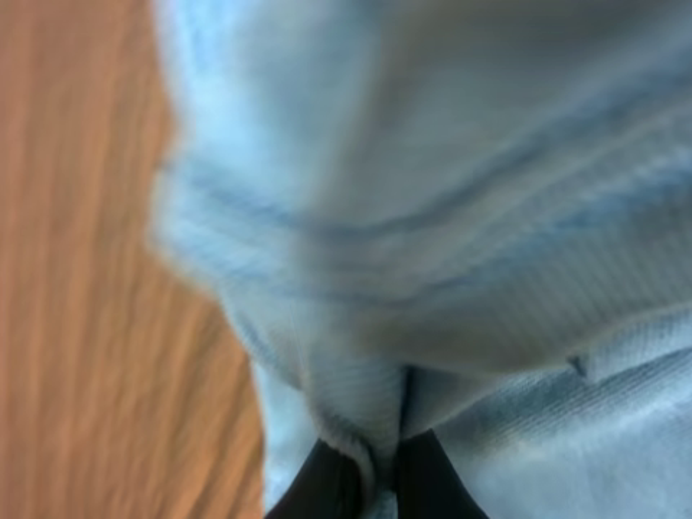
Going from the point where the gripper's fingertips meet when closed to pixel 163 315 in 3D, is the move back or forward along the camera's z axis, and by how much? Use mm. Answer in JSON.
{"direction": "forward", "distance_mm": 22}

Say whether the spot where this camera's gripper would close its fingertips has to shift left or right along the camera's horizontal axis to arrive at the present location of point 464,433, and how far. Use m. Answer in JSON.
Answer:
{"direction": "right", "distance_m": 0.020}

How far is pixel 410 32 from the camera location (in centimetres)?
8.1

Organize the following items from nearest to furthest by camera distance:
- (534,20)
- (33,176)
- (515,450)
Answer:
(534,20) < (515,450) < (33,176)

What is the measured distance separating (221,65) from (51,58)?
0.140 ft

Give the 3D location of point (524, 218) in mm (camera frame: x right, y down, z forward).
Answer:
(34, -8, 88)

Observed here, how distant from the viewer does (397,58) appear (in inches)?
3.26

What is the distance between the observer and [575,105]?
0.263ft

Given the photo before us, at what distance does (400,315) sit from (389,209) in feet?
0.072

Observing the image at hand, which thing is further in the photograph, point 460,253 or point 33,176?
point 33,176

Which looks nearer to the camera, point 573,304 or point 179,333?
point 573,304

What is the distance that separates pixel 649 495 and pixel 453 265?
6.7 centimetres

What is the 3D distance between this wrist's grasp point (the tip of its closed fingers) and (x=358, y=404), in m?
0.011

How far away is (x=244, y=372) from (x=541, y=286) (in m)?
0.071

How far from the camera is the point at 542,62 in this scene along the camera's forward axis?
0.079 metres

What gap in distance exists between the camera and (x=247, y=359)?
0.113m

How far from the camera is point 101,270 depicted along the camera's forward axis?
118 mm

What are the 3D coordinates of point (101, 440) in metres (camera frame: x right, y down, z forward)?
(-0.069, 0.051, 0.136)

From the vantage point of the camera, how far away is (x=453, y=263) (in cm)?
9.3

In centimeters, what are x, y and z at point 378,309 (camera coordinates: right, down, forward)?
(0.7, 1.0, 9.8)

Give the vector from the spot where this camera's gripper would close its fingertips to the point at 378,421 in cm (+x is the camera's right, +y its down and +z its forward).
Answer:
(0.0, -0.6, -1.2)

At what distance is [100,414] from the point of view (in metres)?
0.133

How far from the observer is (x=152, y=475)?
13.5 centimetres

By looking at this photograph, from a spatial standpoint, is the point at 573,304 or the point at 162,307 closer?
the point at 573,304

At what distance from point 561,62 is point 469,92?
1.6cm

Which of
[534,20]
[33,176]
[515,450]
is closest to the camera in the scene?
[534,20]

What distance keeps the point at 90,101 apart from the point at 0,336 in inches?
2.90
